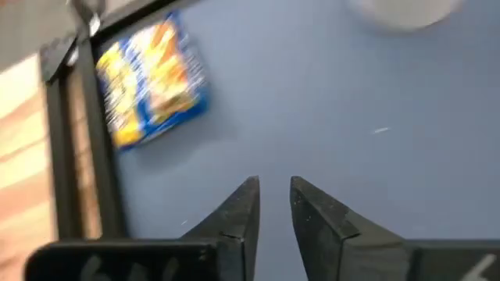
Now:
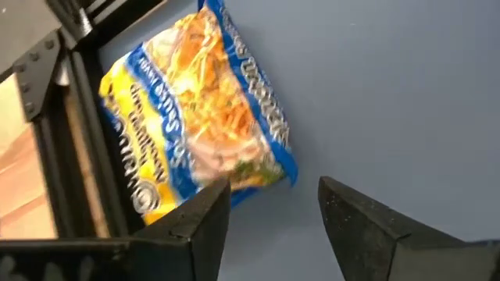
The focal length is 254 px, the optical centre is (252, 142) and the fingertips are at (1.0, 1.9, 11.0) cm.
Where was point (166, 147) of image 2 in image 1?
[135, 92]
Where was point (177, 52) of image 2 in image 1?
[151, 40]
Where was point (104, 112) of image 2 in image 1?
[98, 78]
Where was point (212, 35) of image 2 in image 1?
[173, 31]
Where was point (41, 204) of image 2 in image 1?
[37, 144]
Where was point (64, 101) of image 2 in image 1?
[69, 75]
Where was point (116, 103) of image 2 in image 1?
[107, 71]
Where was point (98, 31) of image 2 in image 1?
[101, 34]
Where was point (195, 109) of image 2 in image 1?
[155, 68]
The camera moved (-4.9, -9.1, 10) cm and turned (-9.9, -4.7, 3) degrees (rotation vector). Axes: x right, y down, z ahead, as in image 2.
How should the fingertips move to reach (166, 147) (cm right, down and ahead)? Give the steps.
In image 1: (135, 92)
Lens distortion: small
Corrected for the turn = (135, 92) rotated by (9.9, 4.7, -3) degrees = (151, 53)
Disparity in y = 53 - 147 = -94 px
Pixels from centre = 53 - 142 = -89 px
Depth = (focal length * move down - pixels from centre * move ahead) / disparity = (254 * (-9.1) - (-89) * 10) / (-94) = (-2311.4 - (-890)) / (-94) = -1421.4 / (-94) = 15.1 cm
Right of the camera = (x - centre x) * depth / focal length = (166 - 252) * 15.1 / 254 = -5.1 cm
Down from the camera = (y - centre y) * depth / focal length = (147 - 142) * 15.1 / 254 = 0.3 cm
From the fingertips = (right, down, depth) - fingertips = (-5.1, 0.3, 15.1) - (1.0, 1.9, 11.0) = (-6.1, -1.6, 4.1) cm
Would closing now pinch that exact spot? no
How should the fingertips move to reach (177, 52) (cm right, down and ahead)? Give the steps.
In image 1: (151, 40)
Lens distortion: small
Corrected for the turn = (151, 40) rotated by (9.9, 4.7, -3) degrees = (160, -6)
Disparity in y = -6 - 52 = -58 px
Pixels from centre = -6 - 142 = -148 px
Depth = (focal length * move down - pixels from centre * move ahead) / disparity = (254 * (-9.1) - (-148) * 10) / (-58) = (-2311.4 - (-1480)) / (-58) = -831.4 / (-58) = 14.3 cm
Right of the camera = (x - centre x) * depth / focal length = (177 - 252) * 14.3 / 254 = -4.2 cm
Down from the camera = (y - centre y) * depth / focal length = (52 - 142) * 14.3 / 254 = -5.1 cm
From the fingertips = (right, down, depth) - fingertips = (-4.2, -5.1, 14.3) - (1.0, 1.9, 11.0) = (-5.2, -7.0, 3.3) cm
Would closing now pinch that exact spot? no
